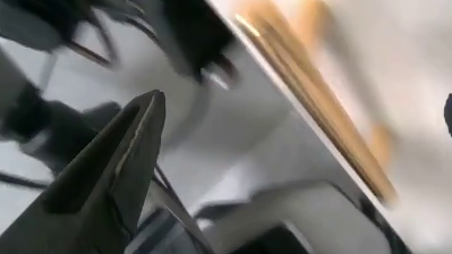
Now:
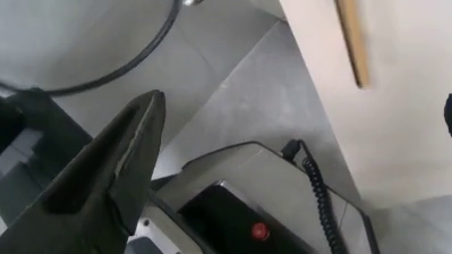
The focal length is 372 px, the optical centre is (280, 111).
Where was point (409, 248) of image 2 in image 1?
out of view
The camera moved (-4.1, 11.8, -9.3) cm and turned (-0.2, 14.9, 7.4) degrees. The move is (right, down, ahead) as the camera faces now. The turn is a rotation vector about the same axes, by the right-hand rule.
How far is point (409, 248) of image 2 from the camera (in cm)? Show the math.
In image 1: out of view, so can't triangulate
Estimated depth ≈ 73.4 cm
